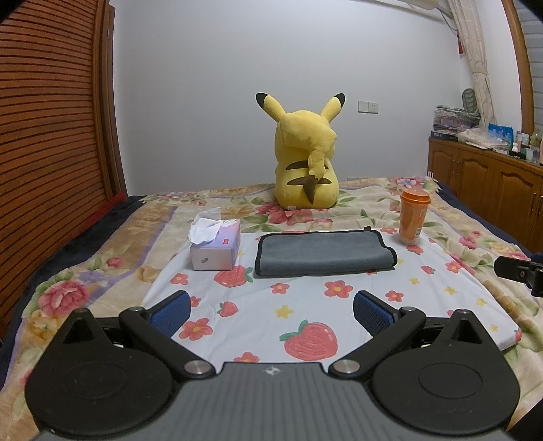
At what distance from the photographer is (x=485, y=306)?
0.34 meters

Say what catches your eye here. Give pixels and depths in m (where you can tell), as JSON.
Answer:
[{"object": "wooden cabinet", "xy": [492, 183]}, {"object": "orange lidded cup", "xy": [412, 217], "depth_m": 0.562}, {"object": "yellow plush toy", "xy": [305, 159], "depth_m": 0.846}, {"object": "floral bedspread", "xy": [102, 271], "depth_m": 0.500}, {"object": "tissue box", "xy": [216, 246], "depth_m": 0.508}, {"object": "slatted wardrobe", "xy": [51, 136]}]

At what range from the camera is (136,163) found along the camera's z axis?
1.76 m

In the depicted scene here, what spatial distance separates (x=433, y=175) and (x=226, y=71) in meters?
1.82

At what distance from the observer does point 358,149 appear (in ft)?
5.96

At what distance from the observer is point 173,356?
0.208 ft

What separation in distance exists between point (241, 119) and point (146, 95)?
796 mm

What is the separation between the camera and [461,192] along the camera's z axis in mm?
1448

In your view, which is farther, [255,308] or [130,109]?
[130,109]

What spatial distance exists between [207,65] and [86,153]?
1.25m

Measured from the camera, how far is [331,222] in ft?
2.57

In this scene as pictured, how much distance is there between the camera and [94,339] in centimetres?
6.1

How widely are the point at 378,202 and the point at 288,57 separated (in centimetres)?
132.3

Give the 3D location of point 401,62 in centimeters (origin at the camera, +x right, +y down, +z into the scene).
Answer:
(103.0, -138.8, 148.9)

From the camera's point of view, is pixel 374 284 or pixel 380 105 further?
pixel 380 105

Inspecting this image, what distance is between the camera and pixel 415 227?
56.9 cm

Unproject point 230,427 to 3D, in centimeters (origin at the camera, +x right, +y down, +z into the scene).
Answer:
(-0.9, 3.9, 3.9)

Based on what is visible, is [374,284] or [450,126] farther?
[450,126]
